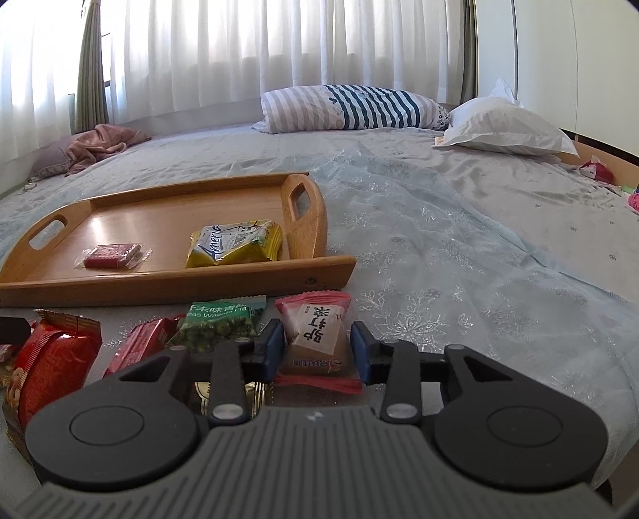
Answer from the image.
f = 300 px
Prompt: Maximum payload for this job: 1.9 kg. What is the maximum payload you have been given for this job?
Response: 1.9 kg

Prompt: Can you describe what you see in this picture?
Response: Your black gripper is in front of a bed holding several packaged snacks, a wooden tray with two more packets on it, and some pillows near curtained windows.

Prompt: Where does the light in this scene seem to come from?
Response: It comes mainly from the bright windows behind the sheer white curtains.

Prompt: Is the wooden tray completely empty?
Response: No, there are small packaged items on it.

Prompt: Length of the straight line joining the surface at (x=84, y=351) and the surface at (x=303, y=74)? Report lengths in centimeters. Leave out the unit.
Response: 169

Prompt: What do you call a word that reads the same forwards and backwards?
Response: It is called a palindrome.

